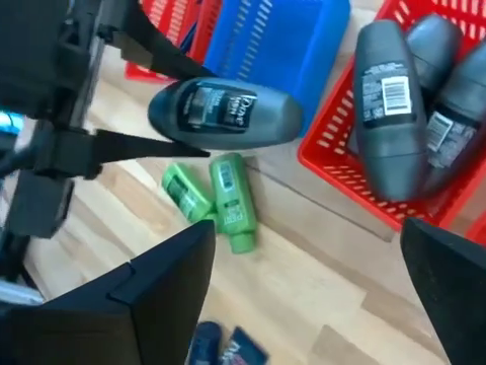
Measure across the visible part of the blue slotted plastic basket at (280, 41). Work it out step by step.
Real span: about 11.6 cm
Opposite edges: (216, 27), (331, 70)
Span in pixels = sqrt((331 - 216)^2 + (70 - 27)^2) = 123 px
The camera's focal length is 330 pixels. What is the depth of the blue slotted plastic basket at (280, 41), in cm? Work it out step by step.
Depth = focal length * real span / span in pixels = 330 * 11.6 / 123 = 31.1 cm
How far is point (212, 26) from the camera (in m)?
0.334
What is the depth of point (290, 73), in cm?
32.2
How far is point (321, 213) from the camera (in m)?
0.291
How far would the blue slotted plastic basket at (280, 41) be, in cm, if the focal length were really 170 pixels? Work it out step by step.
Depth = focal length * real span / span in pixels = 170 * 11.6 / 123 = 16.0 cm
